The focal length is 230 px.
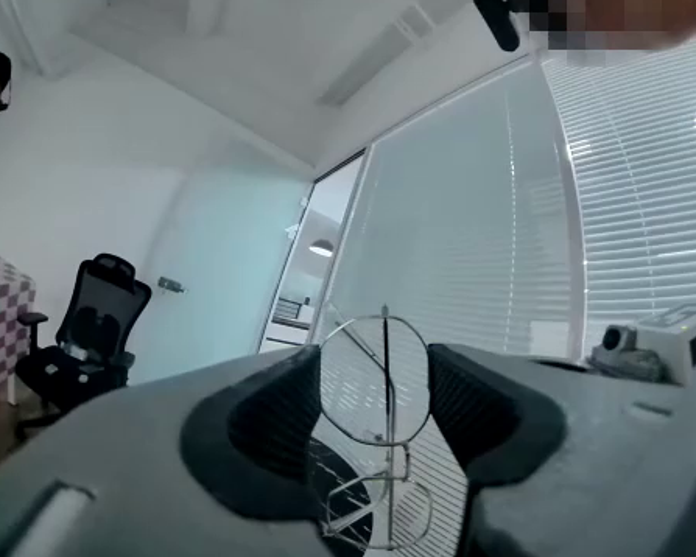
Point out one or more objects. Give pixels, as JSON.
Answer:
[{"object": "thin wire-framed glasses", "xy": [376, 380]}]

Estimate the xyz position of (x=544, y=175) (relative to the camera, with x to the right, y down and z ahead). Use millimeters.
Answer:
(546, -274, 479)

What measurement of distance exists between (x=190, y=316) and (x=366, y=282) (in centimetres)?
157.3

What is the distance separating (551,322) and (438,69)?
57.61 inches

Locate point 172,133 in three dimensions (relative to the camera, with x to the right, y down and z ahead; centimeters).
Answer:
(-155.7, -116.1, 155.8)

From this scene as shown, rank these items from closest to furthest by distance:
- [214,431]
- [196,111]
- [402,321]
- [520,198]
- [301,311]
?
[214,431] → [520,198] → [402,321] → [196,111] → [301,311]

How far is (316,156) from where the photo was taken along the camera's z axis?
7.520 ft

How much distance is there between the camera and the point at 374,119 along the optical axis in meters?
1.457

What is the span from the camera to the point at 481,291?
592 mm

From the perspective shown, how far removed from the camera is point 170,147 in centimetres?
157.1

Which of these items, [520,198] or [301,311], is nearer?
[520,198]

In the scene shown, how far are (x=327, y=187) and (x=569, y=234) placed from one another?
1984 millimetres

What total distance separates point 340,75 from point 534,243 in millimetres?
2368

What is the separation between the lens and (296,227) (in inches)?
88.76

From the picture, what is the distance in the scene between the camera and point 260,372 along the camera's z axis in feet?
0.236

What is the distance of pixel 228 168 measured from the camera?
186.6cm

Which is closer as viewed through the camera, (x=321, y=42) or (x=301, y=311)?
(x=321, y=42)

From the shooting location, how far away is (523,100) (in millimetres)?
548
